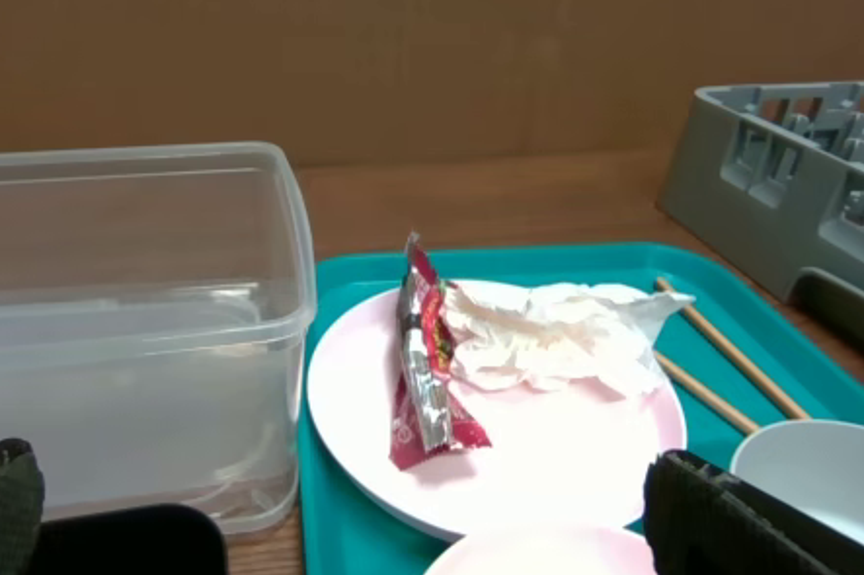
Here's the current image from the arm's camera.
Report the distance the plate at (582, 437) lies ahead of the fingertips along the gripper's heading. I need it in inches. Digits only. 6.9
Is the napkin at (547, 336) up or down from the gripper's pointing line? down
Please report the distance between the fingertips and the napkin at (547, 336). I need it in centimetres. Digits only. 27.5
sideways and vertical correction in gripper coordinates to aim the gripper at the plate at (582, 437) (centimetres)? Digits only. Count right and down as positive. +11.9, +15.3
